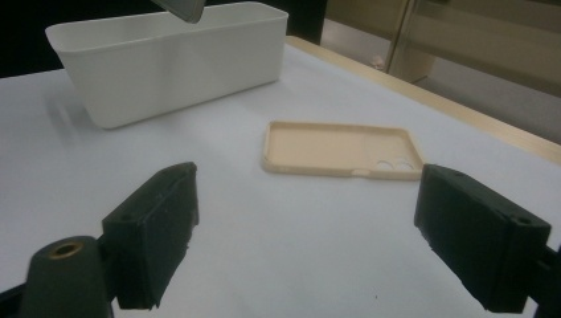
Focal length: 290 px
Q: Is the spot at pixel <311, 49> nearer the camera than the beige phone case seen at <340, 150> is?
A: no
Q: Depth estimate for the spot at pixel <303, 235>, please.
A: 23.3 cm
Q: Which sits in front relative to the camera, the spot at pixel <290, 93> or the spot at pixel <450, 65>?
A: the spot at pixel <290, 93>
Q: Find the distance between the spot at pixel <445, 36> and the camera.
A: 147.4 cm
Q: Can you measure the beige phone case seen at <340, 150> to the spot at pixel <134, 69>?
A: 23.7 cm
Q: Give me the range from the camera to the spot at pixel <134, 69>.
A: 30.3 cm
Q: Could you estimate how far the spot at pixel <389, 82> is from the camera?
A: 50.6 cm
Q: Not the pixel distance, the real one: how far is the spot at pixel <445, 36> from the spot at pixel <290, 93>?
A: 145.3 cm
